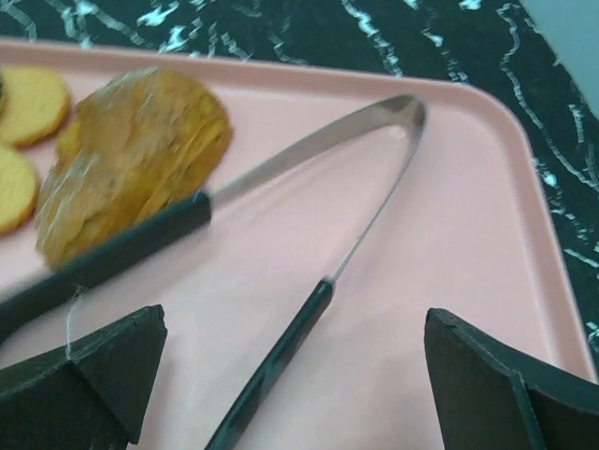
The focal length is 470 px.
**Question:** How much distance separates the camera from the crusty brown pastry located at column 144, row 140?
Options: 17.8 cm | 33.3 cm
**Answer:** 17.8 cm

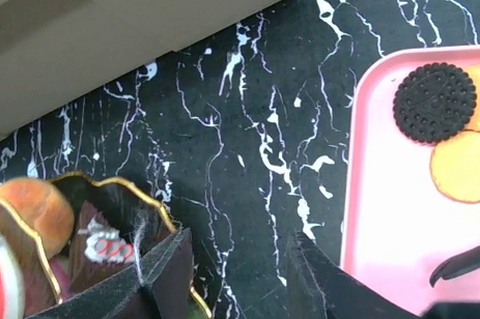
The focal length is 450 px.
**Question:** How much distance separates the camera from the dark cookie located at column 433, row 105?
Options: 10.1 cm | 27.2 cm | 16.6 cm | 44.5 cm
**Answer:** 27.2 cm

